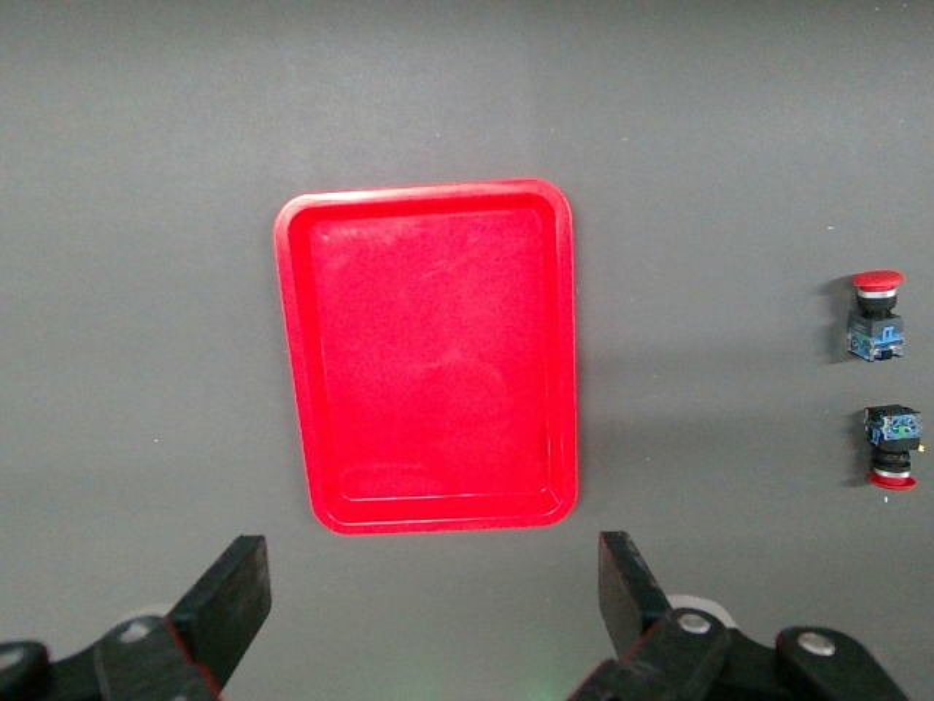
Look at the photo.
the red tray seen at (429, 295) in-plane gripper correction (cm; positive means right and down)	(-3, -9)
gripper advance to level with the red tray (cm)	38
